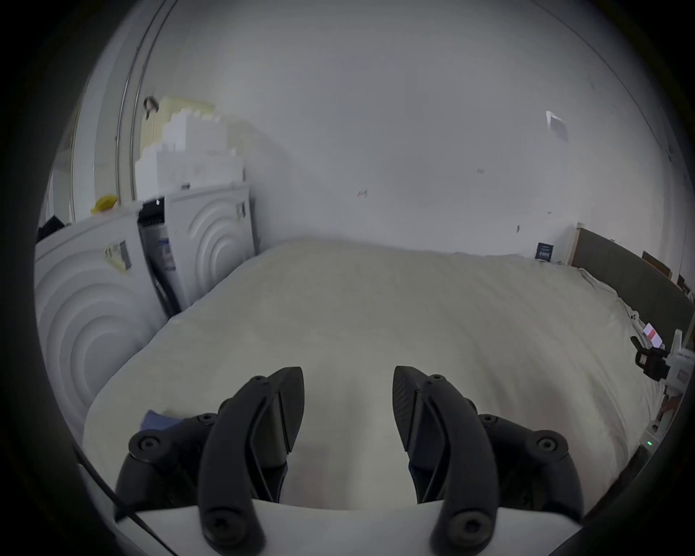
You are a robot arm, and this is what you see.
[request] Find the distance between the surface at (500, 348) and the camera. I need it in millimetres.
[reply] approximately 368 millimetres
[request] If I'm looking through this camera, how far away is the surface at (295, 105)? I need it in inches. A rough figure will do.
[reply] approximately 32 inches
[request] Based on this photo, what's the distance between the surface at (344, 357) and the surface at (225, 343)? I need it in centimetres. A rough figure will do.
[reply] approximately 26 centimetres
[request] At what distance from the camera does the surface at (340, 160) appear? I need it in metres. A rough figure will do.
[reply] approximately 0.94 metres
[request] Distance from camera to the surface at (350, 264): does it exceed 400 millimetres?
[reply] yes
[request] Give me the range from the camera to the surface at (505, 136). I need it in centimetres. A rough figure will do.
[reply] approximately 74 centimetres
